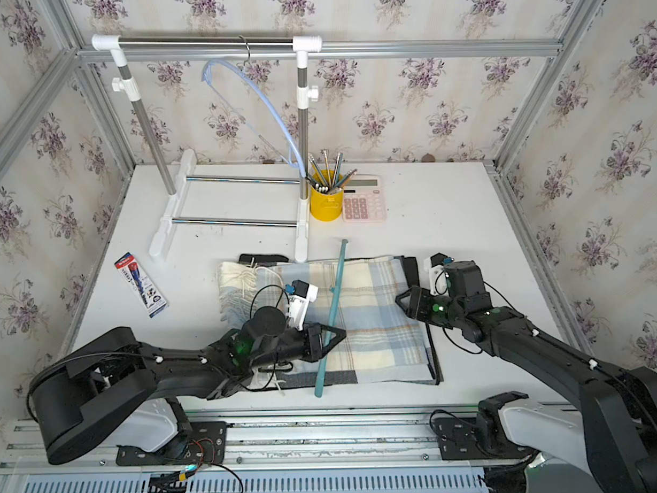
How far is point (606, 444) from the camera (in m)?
0.421
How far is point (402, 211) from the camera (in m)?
1.116
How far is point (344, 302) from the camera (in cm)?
91.2
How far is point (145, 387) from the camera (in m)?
0.444
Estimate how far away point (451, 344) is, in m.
0.761
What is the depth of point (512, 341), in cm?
58.4
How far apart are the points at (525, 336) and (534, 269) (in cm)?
52.3
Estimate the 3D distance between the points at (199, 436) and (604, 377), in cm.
66.9
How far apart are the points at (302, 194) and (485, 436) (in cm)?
65.0
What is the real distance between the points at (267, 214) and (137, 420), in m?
0.637
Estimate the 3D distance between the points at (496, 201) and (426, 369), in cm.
56.4
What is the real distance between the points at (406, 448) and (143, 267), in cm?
71.8
